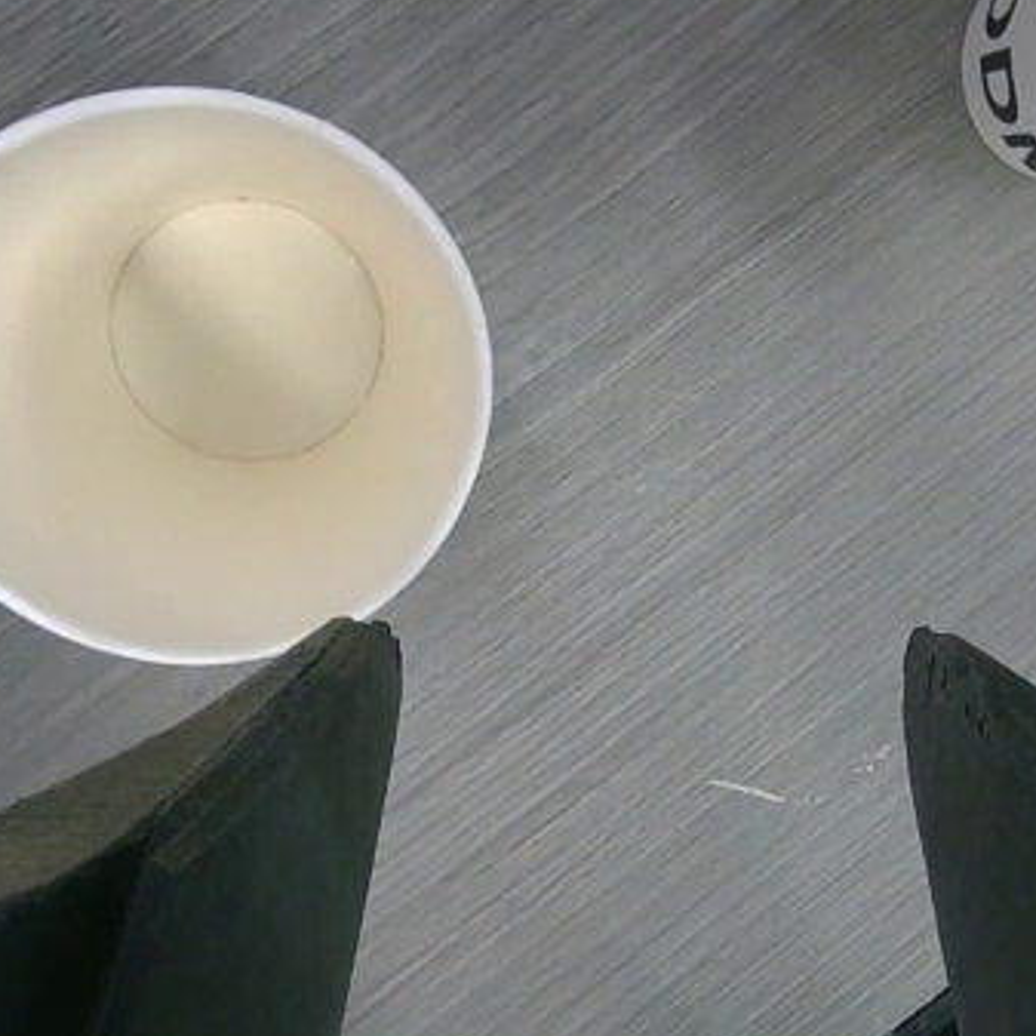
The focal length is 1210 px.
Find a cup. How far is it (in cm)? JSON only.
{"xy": [182, 361], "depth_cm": 27.8}
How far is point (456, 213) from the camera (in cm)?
29.1
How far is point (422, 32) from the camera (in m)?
0.281
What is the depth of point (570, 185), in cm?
29.7
